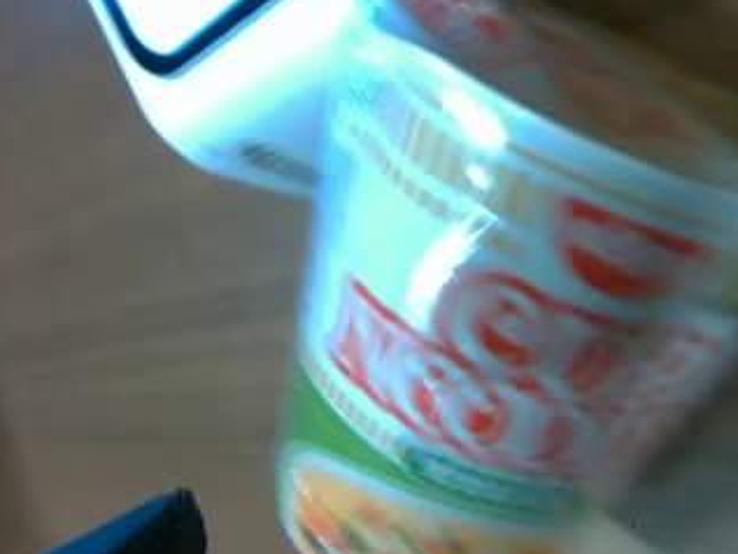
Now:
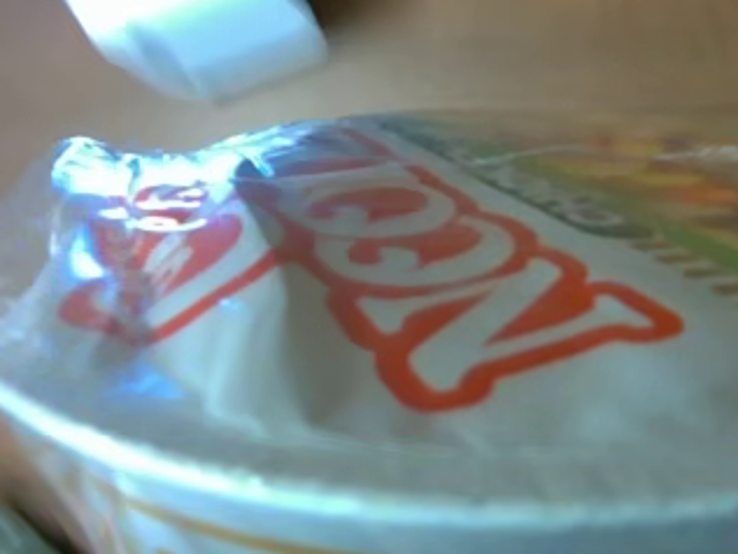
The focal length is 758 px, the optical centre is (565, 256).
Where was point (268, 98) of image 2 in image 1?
hidden
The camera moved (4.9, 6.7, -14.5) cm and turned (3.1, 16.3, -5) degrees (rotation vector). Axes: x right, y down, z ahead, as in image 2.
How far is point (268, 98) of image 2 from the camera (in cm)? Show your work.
Match in image 1: hidden, so can't triangulate
Estimated depth: about 34.4 cm
